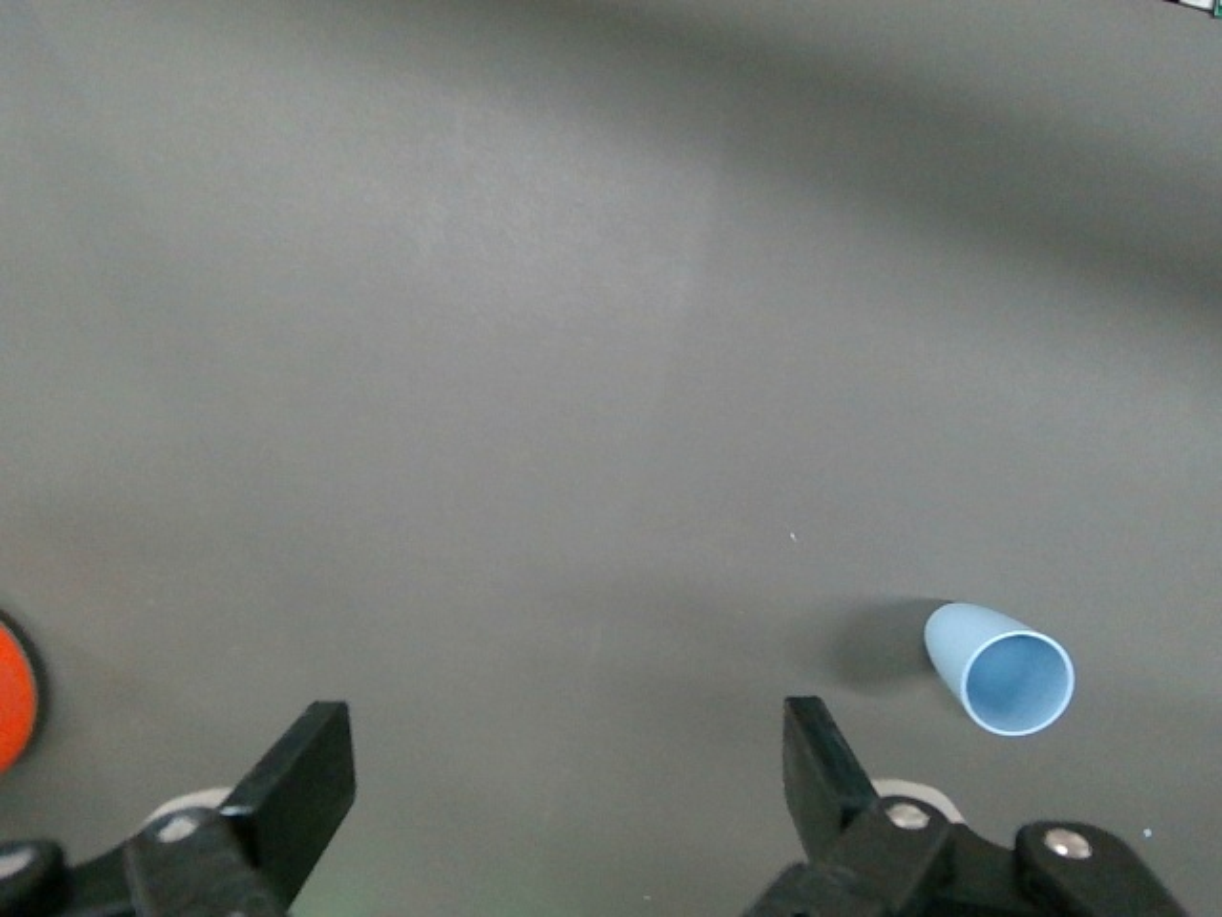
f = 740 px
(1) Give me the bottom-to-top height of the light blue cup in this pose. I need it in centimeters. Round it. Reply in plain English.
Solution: Its top is 10 centimetres up.
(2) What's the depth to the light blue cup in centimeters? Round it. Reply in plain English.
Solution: Maybe 58 centimetres.
